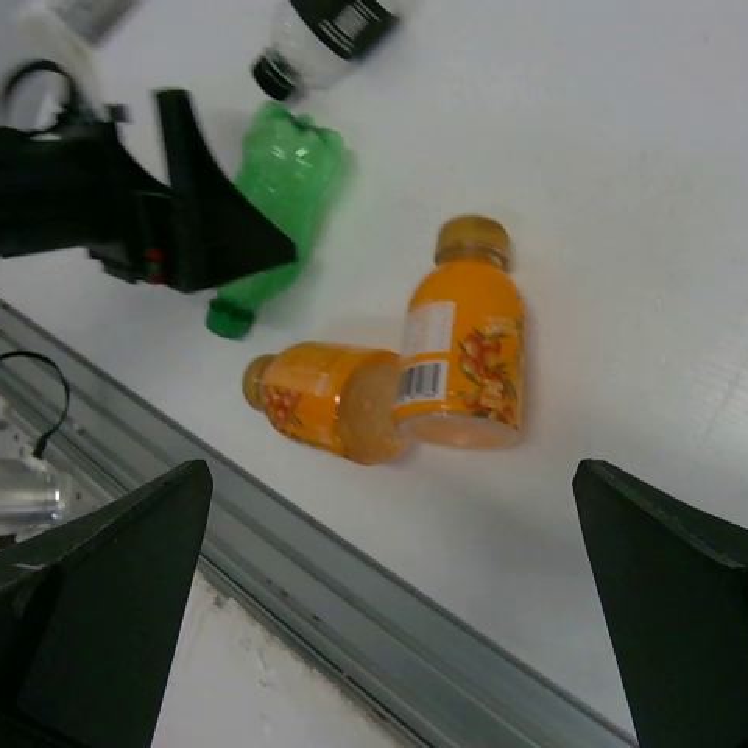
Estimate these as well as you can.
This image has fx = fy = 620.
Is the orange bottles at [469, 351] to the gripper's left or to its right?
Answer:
Right
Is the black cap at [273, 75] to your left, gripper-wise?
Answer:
Yes
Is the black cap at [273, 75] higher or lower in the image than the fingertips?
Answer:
Higher
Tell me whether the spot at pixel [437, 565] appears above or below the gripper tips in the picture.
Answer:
Below
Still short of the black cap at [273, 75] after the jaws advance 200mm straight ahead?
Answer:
Yes
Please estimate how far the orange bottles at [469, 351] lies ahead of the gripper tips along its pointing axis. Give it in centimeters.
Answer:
11.5cm
